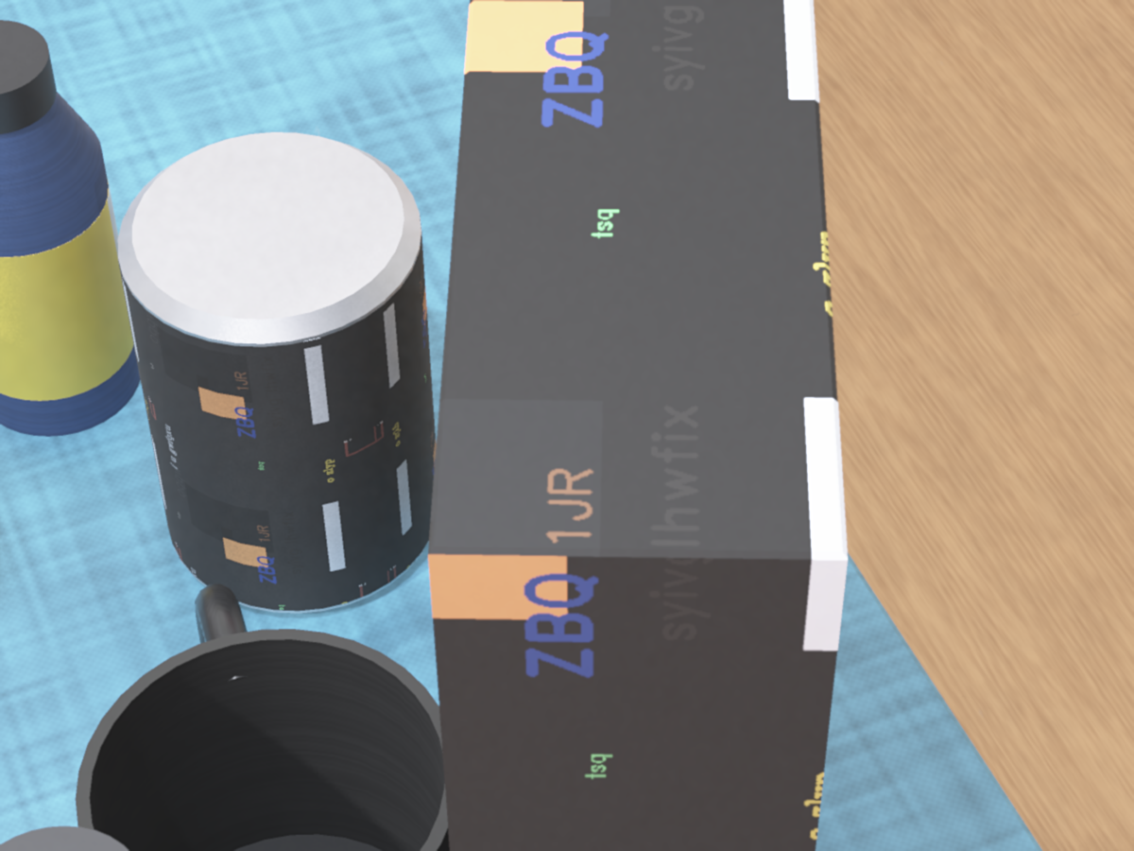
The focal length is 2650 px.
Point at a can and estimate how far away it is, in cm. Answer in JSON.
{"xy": [284, 367], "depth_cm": 62.8}
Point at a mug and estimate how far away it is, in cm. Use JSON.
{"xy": [267, 747], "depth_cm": 62.2}
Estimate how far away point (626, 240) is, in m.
0.409
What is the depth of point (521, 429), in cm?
38.3
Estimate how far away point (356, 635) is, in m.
0.697
